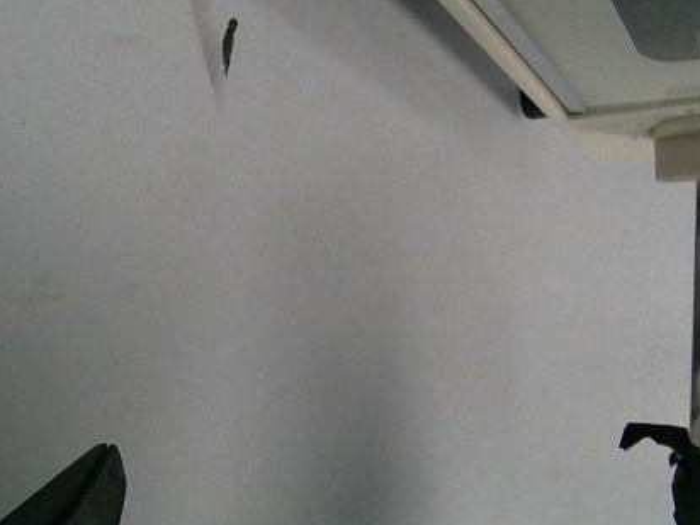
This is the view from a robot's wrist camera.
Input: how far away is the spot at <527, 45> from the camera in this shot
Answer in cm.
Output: about 22.9 cm
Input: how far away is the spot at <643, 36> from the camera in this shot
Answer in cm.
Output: about 21.2 cm
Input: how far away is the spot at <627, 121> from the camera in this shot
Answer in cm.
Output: about 27.9 cm
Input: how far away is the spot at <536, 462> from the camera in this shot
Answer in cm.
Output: about 37.3 cm
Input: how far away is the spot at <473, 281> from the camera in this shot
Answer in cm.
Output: about 30.5 cm
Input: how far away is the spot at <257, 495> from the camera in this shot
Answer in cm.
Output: about 18.2 cm
